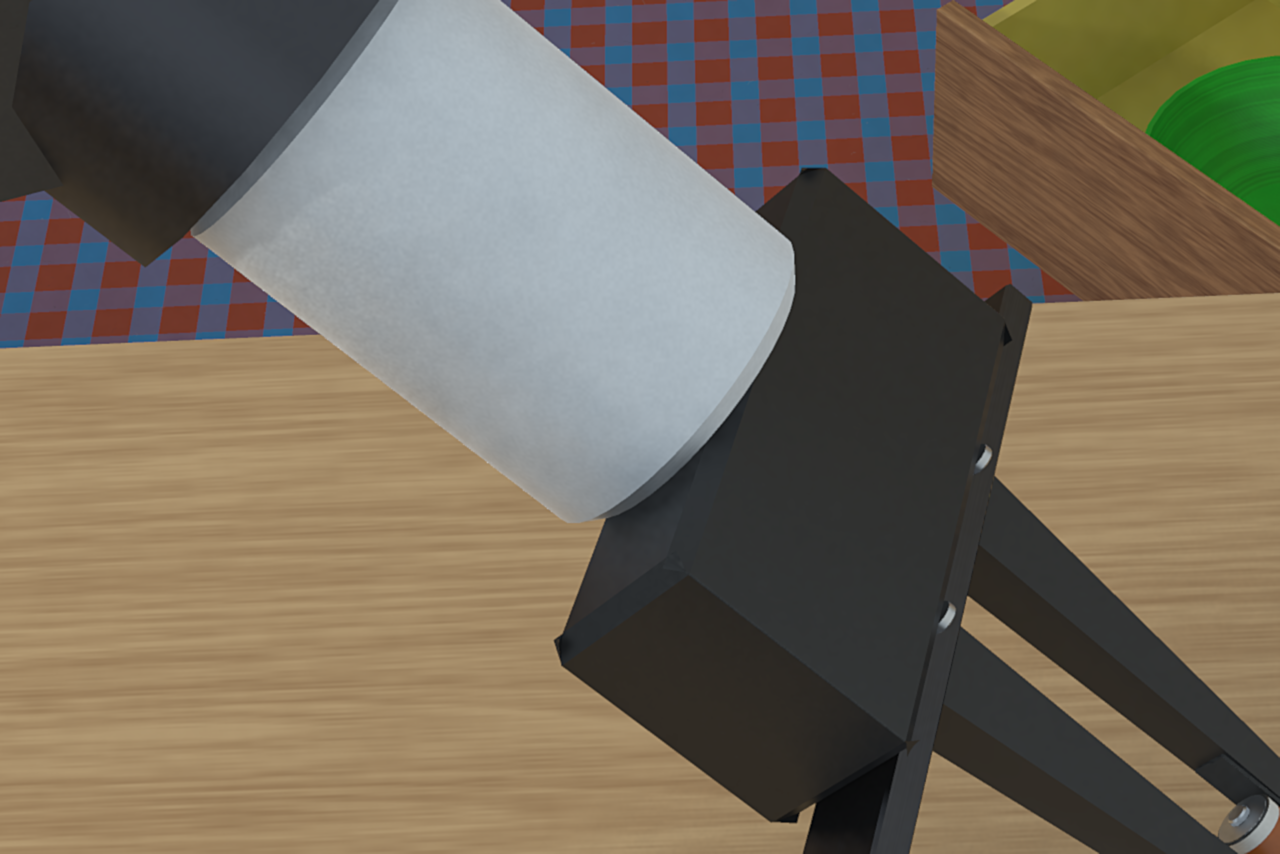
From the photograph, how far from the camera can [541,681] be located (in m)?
0.61

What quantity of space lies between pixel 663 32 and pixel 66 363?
4.095ft

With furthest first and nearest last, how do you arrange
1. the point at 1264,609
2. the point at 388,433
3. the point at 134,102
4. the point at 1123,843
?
1. the point at 388,433
2. the point at 1264,609
3. the point at 1123,843
4. the point at 134,102

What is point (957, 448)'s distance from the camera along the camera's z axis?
0.40 m

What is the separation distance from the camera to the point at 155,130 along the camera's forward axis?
33.7 cm

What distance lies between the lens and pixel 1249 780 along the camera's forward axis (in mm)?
423

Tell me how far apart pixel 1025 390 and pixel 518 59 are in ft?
1.05

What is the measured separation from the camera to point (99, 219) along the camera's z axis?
354 mm

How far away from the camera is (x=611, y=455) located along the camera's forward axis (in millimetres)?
364

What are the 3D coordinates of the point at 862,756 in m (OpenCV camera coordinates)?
(0.030, 0.044, 0.361)

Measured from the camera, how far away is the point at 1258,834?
0.42 metres

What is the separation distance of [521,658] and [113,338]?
1161 millimetres

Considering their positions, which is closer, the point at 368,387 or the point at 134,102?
the point at 134,102

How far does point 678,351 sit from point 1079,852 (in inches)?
9.75

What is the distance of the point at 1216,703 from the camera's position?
16.76 inches

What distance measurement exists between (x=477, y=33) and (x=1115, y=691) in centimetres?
14.6

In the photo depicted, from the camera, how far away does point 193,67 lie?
1.095 feet

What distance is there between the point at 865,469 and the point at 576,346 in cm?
4.9

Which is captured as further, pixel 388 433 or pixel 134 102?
pixel 388 433

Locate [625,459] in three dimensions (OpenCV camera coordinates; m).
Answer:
(-0.002, 0.004, 0.364)

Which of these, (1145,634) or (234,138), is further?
(1145,634)

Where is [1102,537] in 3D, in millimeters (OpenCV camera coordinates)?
(107, 25, 625)

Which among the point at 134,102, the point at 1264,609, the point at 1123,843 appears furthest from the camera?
the point at 1264,609
